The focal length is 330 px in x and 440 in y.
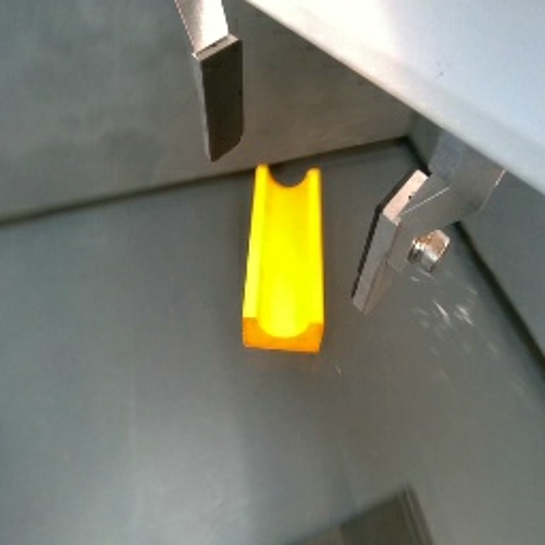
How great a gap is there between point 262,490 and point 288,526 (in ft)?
0.061

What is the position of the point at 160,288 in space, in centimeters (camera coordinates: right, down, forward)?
(-7.4, 0.7, 23.5)

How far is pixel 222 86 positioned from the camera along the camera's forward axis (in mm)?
149

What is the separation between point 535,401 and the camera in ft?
0.658

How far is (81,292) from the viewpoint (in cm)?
23.4

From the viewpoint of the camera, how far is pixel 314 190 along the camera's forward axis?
235 millimetres

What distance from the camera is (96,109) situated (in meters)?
0.254

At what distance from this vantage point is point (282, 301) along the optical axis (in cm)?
21.4

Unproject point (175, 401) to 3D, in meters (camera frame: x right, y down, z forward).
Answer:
(-0.054, 0.057, 0.200)

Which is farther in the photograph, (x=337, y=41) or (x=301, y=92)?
(x=301, y=92)

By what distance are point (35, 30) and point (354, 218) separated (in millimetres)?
259

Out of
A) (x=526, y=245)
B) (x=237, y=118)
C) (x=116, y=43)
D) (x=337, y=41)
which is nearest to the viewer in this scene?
(x=337, y=41)

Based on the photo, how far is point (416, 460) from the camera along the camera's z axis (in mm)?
185

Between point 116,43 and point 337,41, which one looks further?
point 116,43

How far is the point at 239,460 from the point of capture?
18.5cm

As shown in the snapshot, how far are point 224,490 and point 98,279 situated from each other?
0.143 metres

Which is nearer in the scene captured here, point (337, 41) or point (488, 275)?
point (337, 41)

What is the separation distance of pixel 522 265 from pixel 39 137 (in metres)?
0.352

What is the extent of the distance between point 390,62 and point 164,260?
0.203 meters

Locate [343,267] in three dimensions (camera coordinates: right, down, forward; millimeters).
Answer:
(57, -4, 245)

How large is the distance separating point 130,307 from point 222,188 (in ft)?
0.344

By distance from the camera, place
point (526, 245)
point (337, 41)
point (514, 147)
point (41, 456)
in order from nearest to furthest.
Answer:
point (514, 147)
point (337, 41)
point (41, 456)
point (526, 245)

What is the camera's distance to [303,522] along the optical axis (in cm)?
17.1
